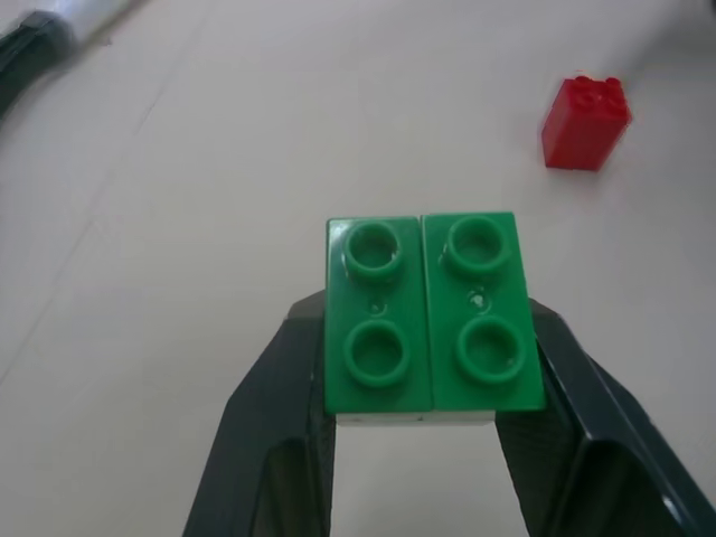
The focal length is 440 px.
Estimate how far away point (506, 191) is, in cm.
22.3
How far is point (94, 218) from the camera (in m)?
0.226
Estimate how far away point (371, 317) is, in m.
0.070
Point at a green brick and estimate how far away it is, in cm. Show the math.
Position in the image: (376, 364)
Endpoints: (375, 219), (378, 412)
Size in pixels = sqrt((378 - 375)**2 + (412 - 219)**2) = 193 px
Actual size ~ 3.0 cm
Distance = focal length * actual size / size in pixels = 440 * 3.0 / 193 = 6.8 cm
